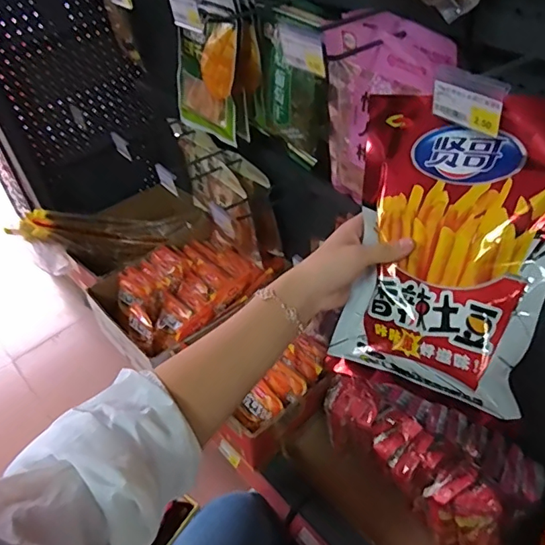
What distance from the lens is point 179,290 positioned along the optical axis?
1139mm

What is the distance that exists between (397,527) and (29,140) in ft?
3.629

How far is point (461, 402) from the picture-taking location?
1.410 ft

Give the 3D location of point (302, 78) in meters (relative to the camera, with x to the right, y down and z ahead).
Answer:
(0.043, -0.280, 0.718)

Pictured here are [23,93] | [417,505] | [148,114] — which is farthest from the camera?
[148,114]

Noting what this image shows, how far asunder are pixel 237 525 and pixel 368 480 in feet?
1.206

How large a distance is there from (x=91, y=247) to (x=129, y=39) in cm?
48.5

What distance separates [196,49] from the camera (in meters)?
0.819

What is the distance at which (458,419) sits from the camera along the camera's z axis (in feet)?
2.870

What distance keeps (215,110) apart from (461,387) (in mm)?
623

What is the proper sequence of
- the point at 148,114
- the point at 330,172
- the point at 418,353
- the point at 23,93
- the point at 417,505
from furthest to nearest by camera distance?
1. the point at 148,114
2. the point at 23,93
3. the point at 417,505
4. the point at 330,172
5. the point at 418,353

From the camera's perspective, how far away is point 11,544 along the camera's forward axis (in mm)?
244

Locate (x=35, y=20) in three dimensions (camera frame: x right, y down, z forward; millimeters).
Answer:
(-501, -534, 1073)

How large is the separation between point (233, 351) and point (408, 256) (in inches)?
6.75

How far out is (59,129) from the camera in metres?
1.191

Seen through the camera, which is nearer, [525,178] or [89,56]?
[525,178]

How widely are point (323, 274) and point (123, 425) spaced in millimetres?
201

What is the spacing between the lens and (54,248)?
45.72 inches

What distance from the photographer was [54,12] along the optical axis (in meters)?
1.081

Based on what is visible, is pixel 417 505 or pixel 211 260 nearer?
pixel 417 505

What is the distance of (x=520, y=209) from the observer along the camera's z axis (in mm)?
390

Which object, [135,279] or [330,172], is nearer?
[330,172]

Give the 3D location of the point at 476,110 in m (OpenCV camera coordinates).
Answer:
(0.159, -0.126, 0.384)
